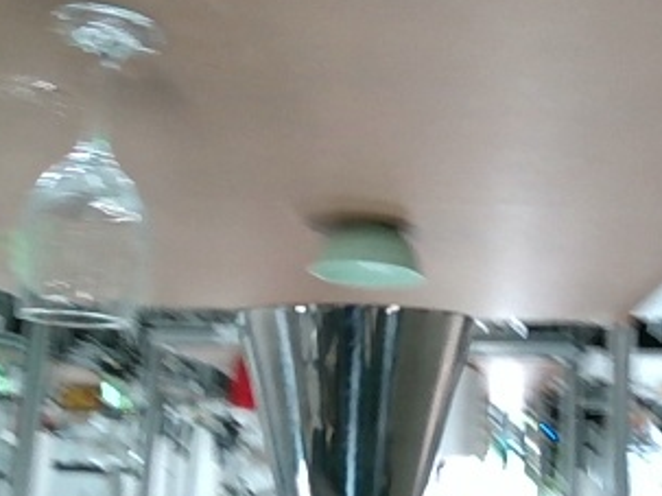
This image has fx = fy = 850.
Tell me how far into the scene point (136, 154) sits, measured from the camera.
The camera's distance to point (136, 154) comes out to 834 mm.
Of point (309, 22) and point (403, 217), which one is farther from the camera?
Out of point (403, 217) and point (309, 22), the one further from the camera is point (403, 217).
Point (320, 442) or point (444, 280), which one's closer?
The nearer to the camera, of point (444, 280) and point (320, 442), is point (320, 442).
